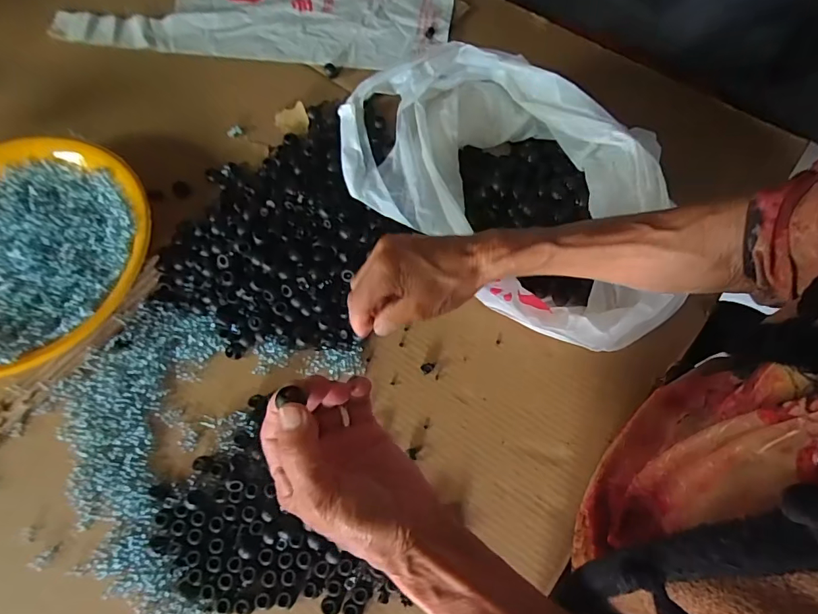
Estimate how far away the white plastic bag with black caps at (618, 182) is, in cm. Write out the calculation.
Edges: (354, 90), (685, 298)
True size ≈ 36.9 cm
Apparent size = √((685 - 354)² + (298 - 90)²) = 391 px
Focal length ≈ 460 px
Distance from the camera = focal length · true size / apparent size = 460 · 36.9 / 391 = 43.4 cm
